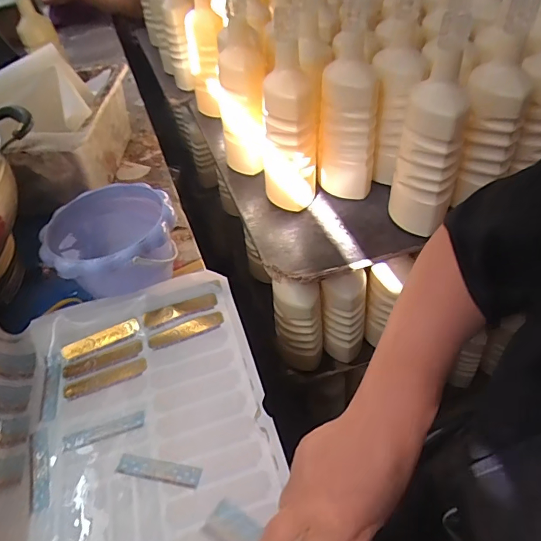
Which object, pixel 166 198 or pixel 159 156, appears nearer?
pixel 166 198

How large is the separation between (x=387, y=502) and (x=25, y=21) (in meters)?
1.099

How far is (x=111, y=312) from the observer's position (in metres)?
0.528

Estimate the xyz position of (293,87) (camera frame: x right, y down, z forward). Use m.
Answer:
(0.027, -0.218, 0.515)

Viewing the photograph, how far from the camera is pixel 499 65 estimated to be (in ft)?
1.648

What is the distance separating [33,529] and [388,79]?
0.630 m

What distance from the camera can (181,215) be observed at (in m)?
0.693

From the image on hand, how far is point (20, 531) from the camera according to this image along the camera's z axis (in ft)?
1.279

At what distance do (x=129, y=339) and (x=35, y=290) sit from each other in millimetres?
187

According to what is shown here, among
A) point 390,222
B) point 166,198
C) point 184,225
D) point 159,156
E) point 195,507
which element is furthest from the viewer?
point 159,156

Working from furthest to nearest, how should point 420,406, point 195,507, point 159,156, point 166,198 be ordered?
point 159,156
point 166,198
point 195,507
point 420,406

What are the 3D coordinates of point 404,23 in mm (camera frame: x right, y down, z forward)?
(179, -330, 576)

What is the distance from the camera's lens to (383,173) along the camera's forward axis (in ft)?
2.191

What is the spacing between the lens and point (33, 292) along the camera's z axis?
0.608m

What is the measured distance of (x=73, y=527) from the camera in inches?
15.23

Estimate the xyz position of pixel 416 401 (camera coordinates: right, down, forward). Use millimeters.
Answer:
(118, 106, 348)

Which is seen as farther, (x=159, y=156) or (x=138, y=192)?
(x=159, y=156)

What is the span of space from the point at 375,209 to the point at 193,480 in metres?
0.431

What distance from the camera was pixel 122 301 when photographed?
53.1 cm

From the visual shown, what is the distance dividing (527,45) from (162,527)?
65.3 centimetres

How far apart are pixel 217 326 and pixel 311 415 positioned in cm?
44.8

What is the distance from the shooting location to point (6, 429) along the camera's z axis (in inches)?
18.19

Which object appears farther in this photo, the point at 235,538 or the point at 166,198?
the point at 166,198
